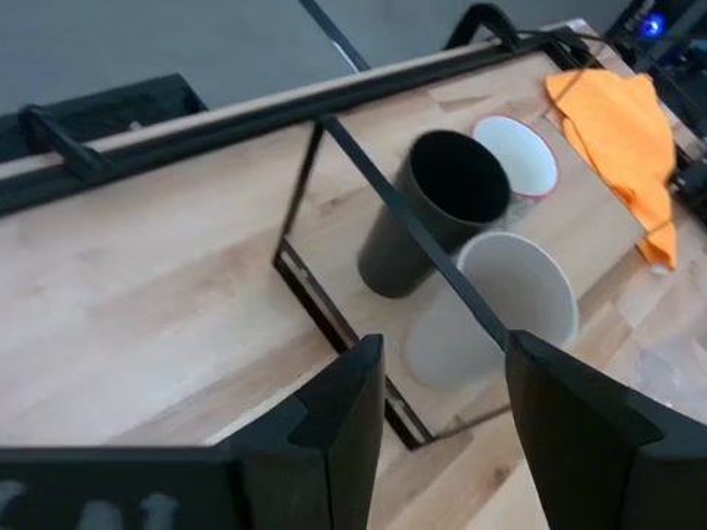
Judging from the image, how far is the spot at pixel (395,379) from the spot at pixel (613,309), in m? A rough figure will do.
0.33 metres
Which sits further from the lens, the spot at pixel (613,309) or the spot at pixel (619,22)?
the spot at pixel (619,22)
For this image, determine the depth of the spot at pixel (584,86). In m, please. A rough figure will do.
0.73 metres
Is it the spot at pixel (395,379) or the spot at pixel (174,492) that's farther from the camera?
the spot at pixel (395,379)
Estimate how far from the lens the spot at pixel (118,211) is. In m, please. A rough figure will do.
0.41 metres
